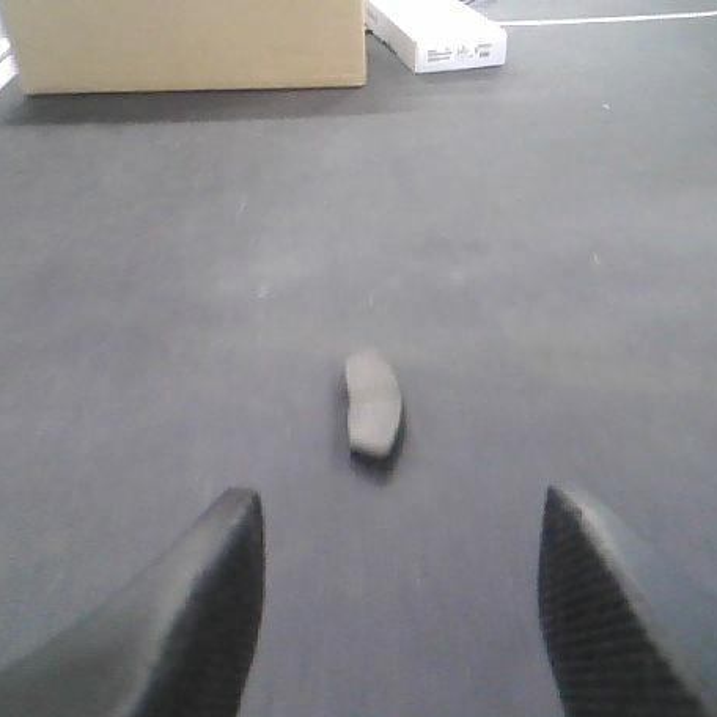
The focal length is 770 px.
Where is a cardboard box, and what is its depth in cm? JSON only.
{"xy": [73, 46], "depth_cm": 101.2}
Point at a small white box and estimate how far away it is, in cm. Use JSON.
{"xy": [436, 35], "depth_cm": 112.7}
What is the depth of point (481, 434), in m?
0.470
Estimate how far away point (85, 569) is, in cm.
39.0
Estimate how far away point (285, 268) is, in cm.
64.7
